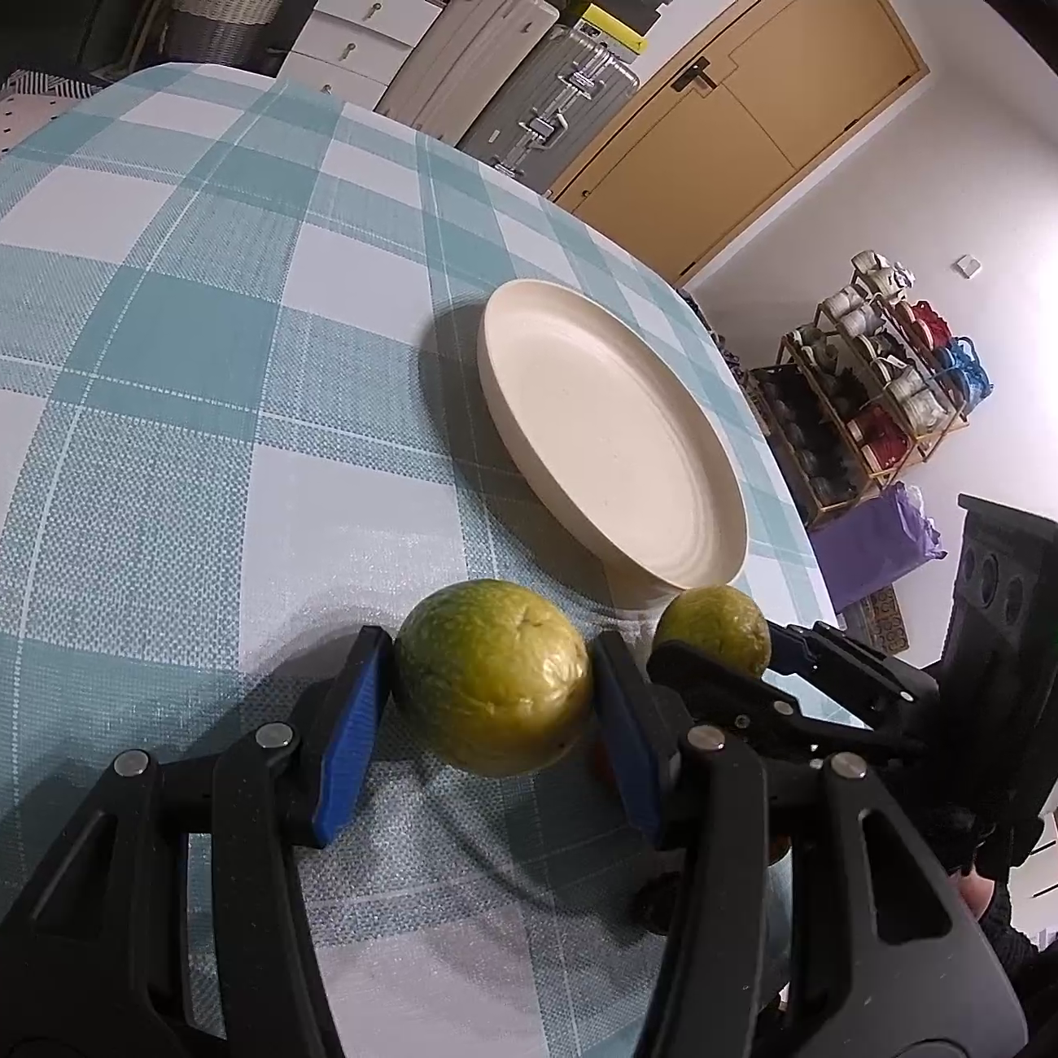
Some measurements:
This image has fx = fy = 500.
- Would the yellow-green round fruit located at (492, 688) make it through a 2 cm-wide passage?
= no
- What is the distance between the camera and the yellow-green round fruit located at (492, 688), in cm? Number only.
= 9.7
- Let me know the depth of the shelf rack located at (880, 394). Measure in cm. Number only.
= 128.9
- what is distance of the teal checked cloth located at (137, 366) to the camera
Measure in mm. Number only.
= 130
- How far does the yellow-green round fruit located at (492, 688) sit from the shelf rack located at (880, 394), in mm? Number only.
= 1830
